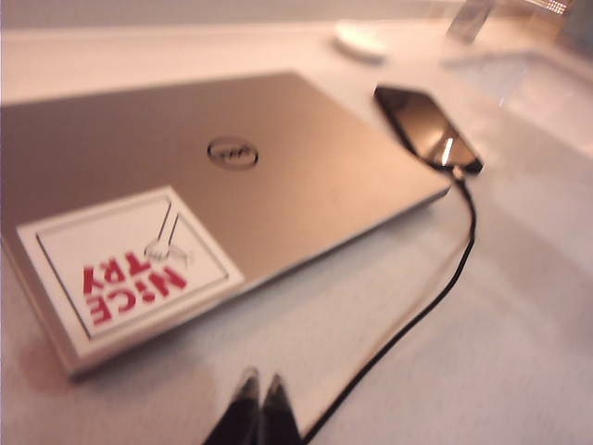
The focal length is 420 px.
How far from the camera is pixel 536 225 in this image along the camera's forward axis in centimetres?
40.8

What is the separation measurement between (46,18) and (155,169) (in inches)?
10.80

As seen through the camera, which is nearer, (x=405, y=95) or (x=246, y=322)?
(x=246, y=322)

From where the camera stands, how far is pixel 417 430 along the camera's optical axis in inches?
8.92

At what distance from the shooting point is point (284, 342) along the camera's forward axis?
24.6 cm

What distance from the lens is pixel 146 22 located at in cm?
50.5

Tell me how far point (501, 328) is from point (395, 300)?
78 mm

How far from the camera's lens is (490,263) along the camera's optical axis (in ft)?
1.140

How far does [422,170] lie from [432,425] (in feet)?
0.739

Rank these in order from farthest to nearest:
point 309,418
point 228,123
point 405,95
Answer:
point 405,95
point 228,123
point 309,418

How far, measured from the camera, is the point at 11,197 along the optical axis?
0.808ft

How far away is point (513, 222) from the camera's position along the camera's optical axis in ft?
1.320

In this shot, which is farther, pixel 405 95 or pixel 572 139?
pixel 572 139

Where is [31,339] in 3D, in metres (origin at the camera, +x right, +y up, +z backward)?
(-0.137, -0.058, -0.212)

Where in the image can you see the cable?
(420, 317)

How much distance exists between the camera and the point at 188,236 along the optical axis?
0.258m

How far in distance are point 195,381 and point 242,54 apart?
1.410 feet

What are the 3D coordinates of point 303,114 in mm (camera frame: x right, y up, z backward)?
(-1, 106, -408)
